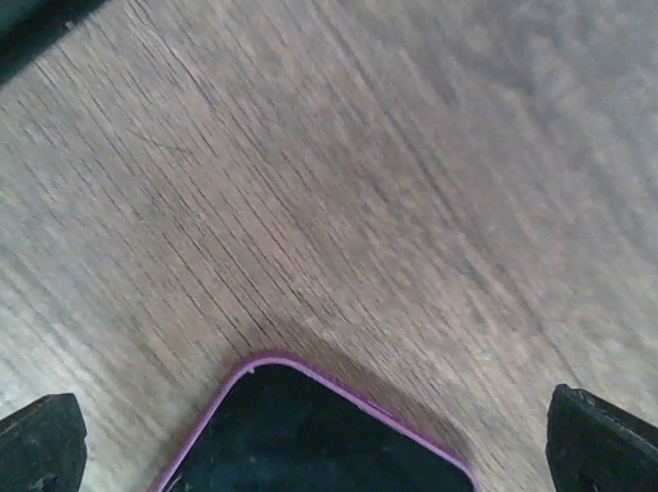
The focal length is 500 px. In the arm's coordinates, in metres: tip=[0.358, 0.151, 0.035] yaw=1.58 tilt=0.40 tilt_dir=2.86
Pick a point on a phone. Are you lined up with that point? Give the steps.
Phone: pixel (290, 458)
Going straight down, the gripper lands at: (304, 387)
Gap right in the picture ~ -0.003 m
Gap up in the picture ~ -0.017 m
Picture right, in the arm's axes = (cos(yaw), sin(yaw)) = (cos(1.58), sin(1.58)) = (-0.009, 1.000)
Picture up, in the arm's axes = (-sin(yaw), cos(yaw)) = (-1.000, -0.009)
Move = gap right * picture right + gap up * picture up = -0.003 * (-0.009, 1.000) + (-0.017) * (-1.000, -0.009) = (0.017, -0.003) m
Target = tip + move = (0.358, 0.151) + (0.017, -0.003) = (0.375, 0.148) m
Distance to move = sqrt(0.017**2 + (-0.003)**2) = 0.017 m
Lined up (within 0.02 m)? 0.017 < 0.02, so yes
